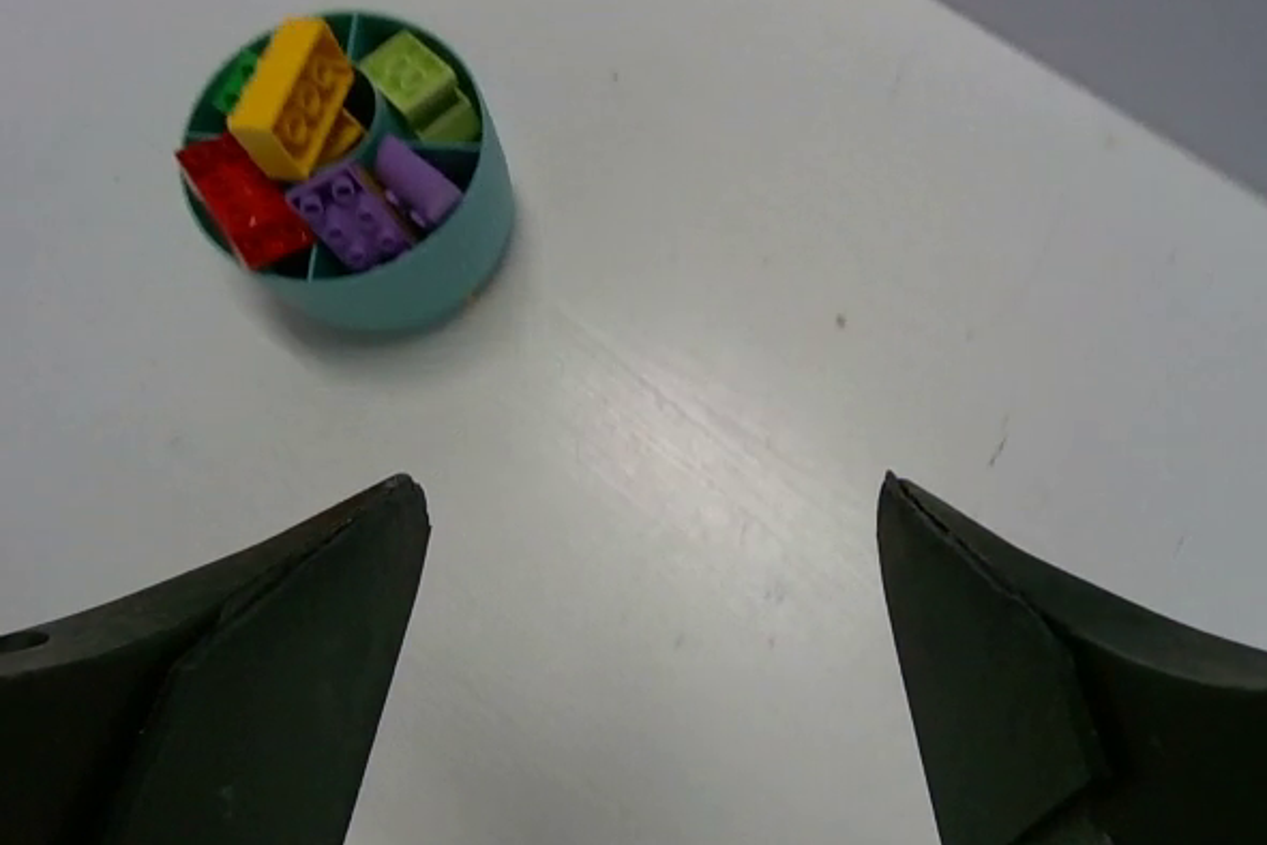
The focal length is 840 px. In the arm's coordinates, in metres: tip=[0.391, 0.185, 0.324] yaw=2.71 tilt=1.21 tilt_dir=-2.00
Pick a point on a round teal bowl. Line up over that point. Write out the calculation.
Round teal bowl: at (412, 292)
Going straight down, the gripper lands at: (667, 618)
Error right in the picture ≈ -0.130 m
Error up in the picture ≈ 0.151 m
Picture right, in the arm's axes = (cos(yaw), sin(yaw)) = (cos(2.71), sin(2.71)) = (-0.908, 0.418)
Picture up, in the arm's axes = (-sin(yaw), cos(yaw)) = (-0.418, -0.908)
Move = error right * picture right + error up * picture up = -0.130 * (-0.908, 0.418) + 0.151 * (-0.418, -0.908) = (0.055, -0.191) m
Target = tip + move = (0.391, 0.185) + (0.055, -0.191) = (0.446, -0.006) m
Length of the move = sqrt(0.055^2 + (-0.191)^2) = 0.199 m
Already lined up (within 0.02 m)? 0.199 >= 0.02, so no
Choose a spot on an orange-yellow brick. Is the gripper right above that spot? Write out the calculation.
Orange-yellow brick: at (288, 110)
Going straight down, the gripper lands at: (667, 618)
Error right in the picture ≈ -0.165 m
Error up in the picture ≈ 0.198 m
Picture right, in the arm's axes = (cos(yaw), sin(yaw)) = (cos(2.71), sin(2.71)) = (-0.908, 0.418)
Picture up, in the arm's axes = (-sin(yaw), cos(yaw)) = (-0.418, -0.908)
Move = error right * picture right + error up * picture up = -0.165 * (-0.908, 0.418) + 0.198 * (-0.418, -0.908) = (0.067, -0.249) m
Target = tip + move = (0.391, 0.185) + (0.067, -0.249) = (0.458, -0.064) m
Length of the move = sqrt(0.067^2 + (-0.249)^2) = 0.258 m
Lined up (within 0.02 m)? 0.258 >= 0.02, so no
